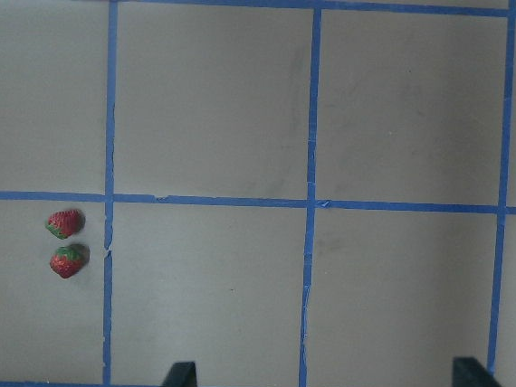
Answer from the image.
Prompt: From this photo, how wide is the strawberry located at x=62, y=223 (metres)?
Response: Around 0.03 m, I'd say.

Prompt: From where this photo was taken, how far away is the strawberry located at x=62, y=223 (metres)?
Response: Around 0.48 m.

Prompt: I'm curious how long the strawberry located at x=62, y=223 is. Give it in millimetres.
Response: My estimate is 41 mm.

